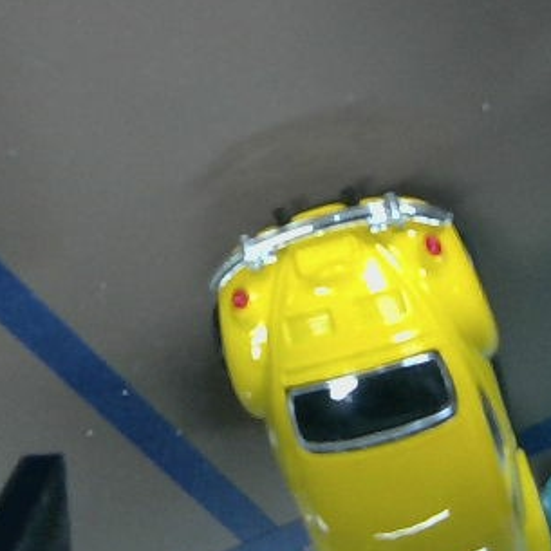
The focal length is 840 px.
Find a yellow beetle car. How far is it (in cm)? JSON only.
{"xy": [356, 326], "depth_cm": 13.3}
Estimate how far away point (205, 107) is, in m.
0.139
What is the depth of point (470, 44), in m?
0.135
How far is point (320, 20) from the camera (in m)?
0.132
